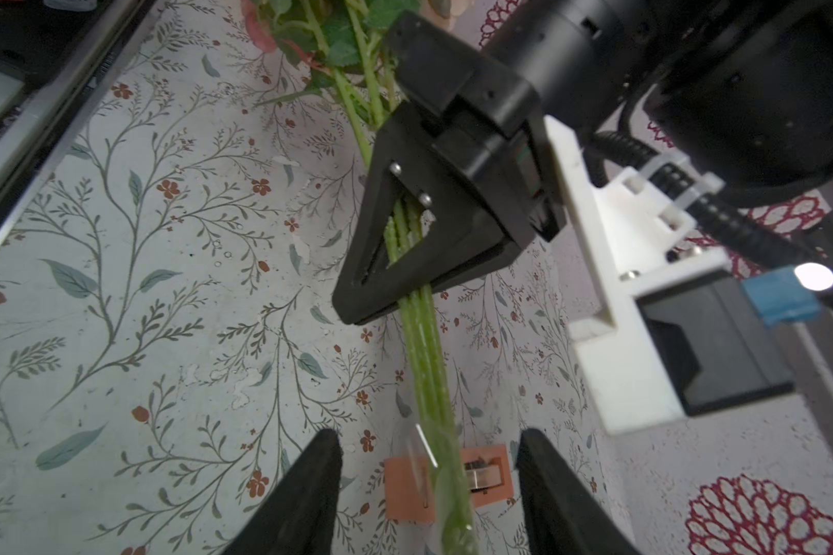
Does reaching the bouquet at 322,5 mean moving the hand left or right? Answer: left
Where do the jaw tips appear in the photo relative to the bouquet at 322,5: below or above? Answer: below
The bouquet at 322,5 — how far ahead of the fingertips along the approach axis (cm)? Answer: 19.4 cm
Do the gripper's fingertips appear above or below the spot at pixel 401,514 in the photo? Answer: above
